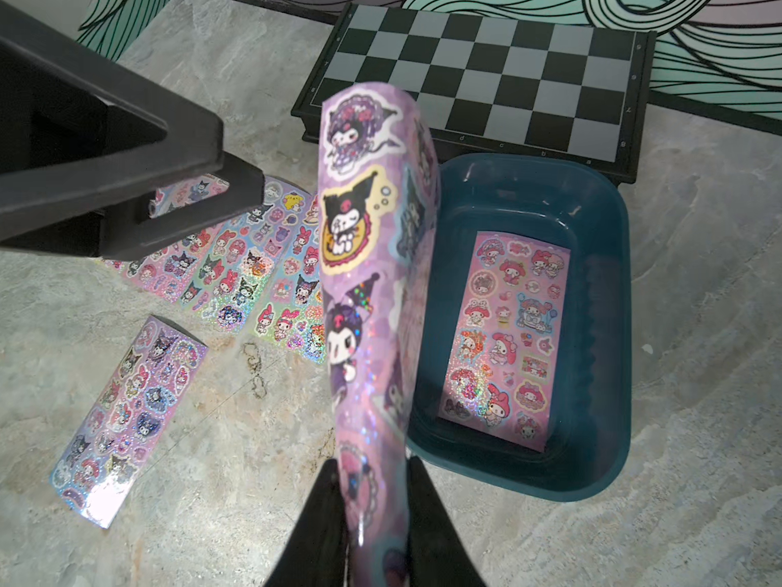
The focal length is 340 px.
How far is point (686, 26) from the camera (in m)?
0.357
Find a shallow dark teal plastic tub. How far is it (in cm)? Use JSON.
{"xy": [551, 200], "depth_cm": 32.7}
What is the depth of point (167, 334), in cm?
36.4
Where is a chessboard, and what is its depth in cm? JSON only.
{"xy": [530, 88], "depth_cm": 35.1}
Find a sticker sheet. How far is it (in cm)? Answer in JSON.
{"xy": [496, 396], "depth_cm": 30.1}
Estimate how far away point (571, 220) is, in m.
0.331
